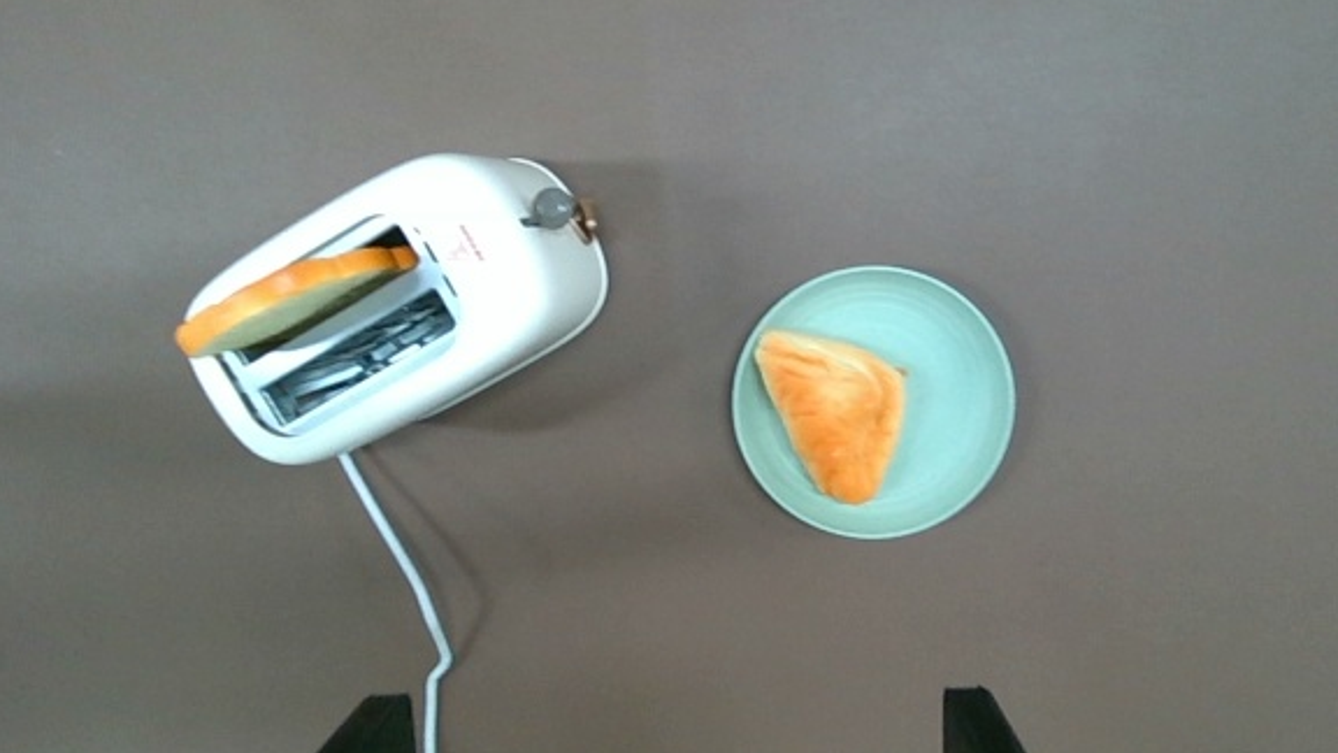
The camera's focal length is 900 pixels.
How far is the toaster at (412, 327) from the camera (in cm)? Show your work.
Real size ≈ 13.8 cm
Endpoints: (342, 196), (453, 404)
Size in pixels = √((453 - 342)² + (404 - 196)²) = 236 px
Depth = focal length × real size / size in pixels = 900 × 13.8 / 236 = 52.6 cm
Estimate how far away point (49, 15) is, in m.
0.670
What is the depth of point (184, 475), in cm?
72.3
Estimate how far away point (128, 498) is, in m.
0.731
